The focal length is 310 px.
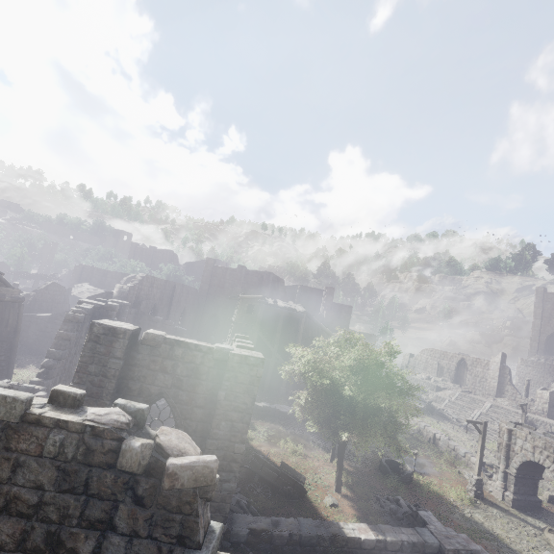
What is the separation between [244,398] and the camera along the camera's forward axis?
36.0 ft

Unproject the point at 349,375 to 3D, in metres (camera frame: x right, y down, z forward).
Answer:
(4.16, 5.67, 17.32)

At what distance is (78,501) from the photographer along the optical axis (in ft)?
14.7

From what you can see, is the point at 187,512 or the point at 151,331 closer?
the point at 187,512

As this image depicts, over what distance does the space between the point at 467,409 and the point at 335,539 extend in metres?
32.9

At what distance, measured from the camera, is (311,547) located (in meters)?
11.2

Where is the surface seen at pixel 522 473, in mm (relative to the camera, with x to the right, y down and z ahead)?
(16219, 13034, 19508)

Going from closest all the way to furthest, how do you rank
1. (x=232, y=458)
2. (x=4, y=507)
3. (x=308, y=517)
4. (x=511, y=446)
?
(x=4, y=507), (x=232, y=458), (x=308, y=517), (x=511, y=446)

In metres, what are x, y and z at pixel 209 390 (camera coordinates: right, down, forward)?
(-2.42, 4.09, 11.12)

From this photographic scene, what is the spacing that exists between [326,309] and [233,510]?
39.0m

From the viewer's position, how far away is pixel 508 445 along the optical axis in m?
20.2

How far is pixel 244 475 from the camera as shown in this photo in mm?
15689

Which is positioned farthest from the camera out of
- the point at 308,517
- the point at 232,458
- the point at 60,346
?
the point at 60,346

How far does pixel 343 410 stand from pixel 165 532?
12.5 meters

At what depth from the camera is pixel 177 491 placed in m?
4.56

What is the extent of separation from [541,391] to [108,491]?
4597 cm

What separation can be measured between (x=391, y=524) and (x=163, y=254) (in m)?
67.7

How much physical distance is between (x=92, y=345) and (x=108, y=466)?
6.90 metres

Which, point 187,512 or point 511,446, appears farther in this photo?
point 511,446

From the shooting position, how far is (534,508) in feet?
63.6

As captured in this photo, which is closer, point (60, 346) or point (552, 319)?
point (60, 346)

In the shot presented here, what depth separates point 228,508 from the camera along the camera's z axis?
416 inches

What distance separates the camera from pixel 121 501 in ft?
14.8
